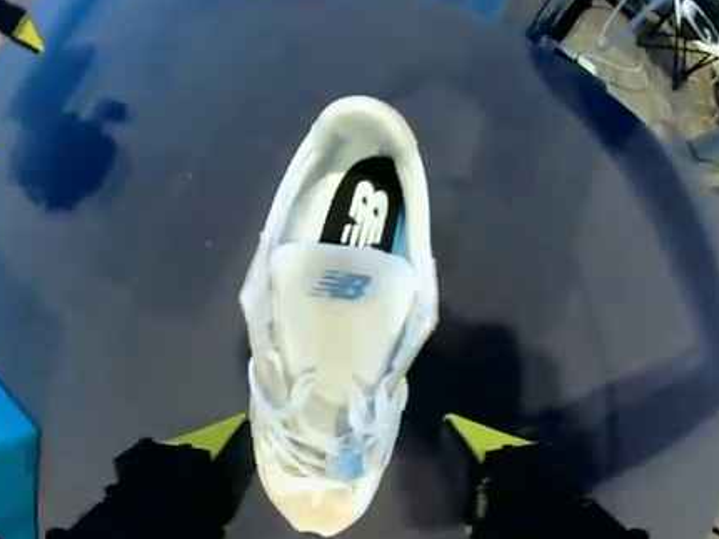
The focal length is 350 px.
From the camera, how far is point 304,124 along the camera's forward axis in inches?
11.27

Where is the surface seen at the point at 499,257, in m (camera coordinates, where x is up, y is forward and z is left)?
(0.010, 0.275, -0.115)

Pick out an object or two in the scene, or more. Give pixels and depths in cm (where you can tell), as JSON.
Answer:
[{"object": "shoe", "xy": [336, 327], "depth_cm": 16.7}, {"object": "laces", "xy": [304, 443]}, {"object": "dark insole", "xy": [361, 209], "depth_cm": 20.6}]

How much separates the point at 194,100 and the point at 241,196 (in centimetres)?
12.2

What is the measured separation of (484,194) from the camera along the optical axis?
28.1cm

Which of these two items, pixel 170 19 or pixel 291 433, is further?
pixel 170 19

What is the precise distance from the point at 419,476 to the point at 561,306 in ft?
0.62

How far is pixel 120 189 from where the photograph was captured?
27.9cm

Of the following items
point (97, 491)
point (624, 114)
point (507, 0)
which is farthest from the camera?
point (507, 0)

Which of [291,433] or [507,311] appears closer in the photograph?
[291,433]

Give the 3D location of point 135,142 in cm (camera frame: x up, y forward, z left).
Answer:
(13.0, 28.5, 22.1)

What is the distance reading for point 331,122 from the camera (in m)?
0.17

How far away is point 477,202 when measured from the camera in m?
0.28

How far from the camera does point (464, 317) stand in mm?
269

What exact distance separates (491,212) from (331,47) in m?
0.22

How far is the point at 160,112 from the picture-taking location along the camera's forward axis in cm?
28.8

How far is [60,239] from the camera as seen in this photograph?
0.27 meters

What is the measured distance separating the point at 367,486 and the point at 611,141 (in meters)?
0.40
